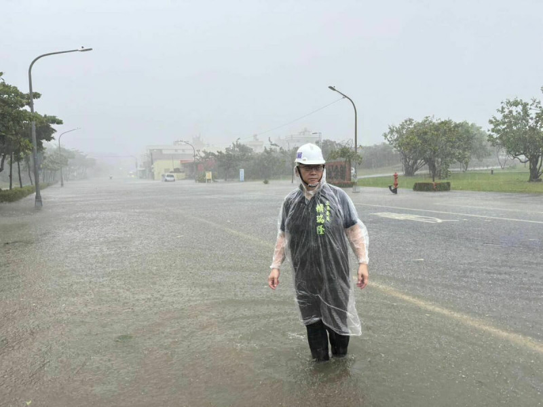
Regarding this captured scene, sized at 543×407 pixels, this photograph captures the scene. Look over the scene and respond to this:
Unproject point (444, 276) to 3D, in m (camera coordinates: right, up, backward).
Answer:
(2.25, -0.95, -5.35)

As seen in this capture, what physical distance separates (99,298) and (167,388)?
240cm

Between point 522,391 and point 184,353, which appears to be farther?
point 184,353

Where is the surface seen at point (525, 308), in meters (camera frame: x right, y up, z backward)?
(2.51, -1.04, -4.05)

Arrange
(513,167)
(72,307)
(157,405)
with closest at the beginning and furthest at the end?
(157,405)
(72,307)
(513,167)

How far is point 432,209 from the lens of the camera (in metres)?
13.4

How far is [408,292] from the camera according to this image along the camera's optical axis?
186 inches

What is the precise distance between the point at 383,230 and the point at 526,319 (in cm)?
569

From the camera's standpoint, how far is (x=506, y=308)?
4051mm

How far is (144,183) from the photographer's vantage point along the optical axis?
6075cm

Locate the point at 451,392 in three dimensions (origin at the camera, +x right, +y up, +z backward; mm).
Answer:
(1138, -1198, -2598)

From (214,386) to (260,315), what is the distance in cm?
134

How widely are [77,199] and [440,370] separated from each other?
24603 mm

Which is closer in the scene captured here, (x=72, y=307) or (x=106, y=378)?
(x=106, y=378)

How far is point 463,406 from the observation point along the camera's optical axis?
2.44 m

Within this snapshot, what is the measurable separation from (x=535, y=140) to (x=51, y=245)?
2783cm

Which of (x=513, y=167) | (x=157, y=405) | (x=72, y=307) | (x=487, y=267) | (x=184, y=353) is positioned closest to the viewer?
(x=157, y=405)

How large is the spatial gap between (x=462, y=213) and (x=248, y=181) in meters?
44.6

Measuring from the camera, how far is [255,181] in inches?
2144

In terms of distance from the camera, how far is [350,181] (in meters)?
31.8

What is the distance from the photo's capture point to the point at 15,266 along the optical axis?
654cm

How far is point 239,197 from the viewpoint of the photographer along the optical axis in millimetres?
22875
